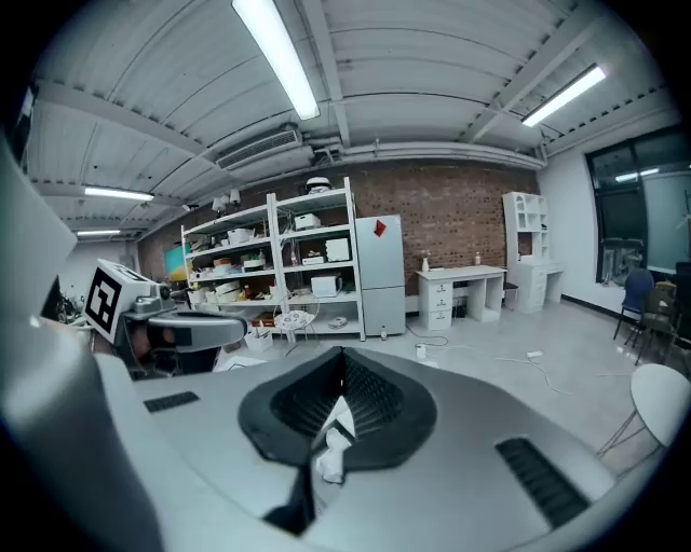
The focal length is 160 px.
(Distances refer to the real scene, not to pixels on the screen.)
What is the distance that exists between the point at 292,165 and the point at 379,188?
4.570 ft

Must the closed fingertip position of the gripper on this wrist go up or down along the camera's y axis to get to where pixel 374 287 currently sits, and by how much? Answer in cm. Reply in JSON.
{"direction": "down", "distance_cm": 14.5}

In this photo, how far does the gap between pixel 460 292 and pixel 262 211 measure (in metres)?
3.199

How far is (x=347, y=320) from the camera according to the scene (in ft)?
7.354

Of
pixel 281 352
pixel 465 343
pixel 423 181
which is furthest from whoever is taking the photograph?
pixel 423 181

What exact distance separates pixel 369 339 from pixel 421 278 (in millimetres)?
1119

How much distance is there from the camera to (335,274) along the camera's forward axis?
7.078ft

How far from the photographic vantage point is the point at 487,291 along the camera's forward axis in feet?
6.563

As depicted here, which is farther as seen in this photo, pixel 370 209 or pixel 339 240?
pixel 370 209

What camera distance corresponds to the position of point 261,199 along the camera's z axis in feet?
8.554

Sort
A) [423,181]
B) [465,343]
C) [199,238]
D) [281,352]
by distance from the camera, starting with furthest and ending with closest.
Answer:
[199,238]
[423,181]
[281,352]
[465,343]

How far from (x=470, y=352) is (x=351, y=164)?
3.009m

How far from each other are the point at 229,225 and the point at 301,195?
62.86 inches

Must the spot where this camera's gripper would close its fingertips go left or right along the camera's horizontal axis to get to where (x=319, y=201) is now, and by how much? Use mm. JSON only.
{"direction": "left", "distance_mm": 324}

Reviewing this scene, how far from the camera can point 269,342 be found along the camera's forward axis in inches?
80.22

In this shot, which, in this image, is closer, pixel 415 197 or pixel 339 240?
pixel 339 240

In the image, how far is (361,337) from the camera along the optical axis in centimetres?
198.7

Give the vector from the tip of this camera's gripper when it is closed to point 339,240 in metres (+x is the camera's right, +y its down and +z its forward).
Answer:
(-0.052, -0.407, 1.798)

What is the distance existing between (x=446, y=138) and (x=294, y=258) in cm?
309.3

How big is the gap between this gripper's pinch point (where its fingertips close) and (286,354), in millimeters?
2141

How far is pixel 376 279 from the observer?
1.920 m

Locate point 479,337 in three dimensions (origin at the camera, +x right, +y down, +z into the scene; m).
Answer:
(1.648, 0.819, 1.572)

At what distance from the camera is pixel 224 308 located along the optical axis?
8.066ft

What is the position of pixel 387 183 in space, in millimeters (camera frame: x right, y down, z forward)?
(657, -1349, 2312)

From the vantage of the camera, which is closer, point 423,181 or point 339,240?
point 339,240

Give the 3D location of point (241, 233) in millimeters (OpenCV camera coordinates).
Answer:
(-1493, -544, 2110)

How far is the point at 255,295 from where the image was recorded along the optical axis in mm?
2385
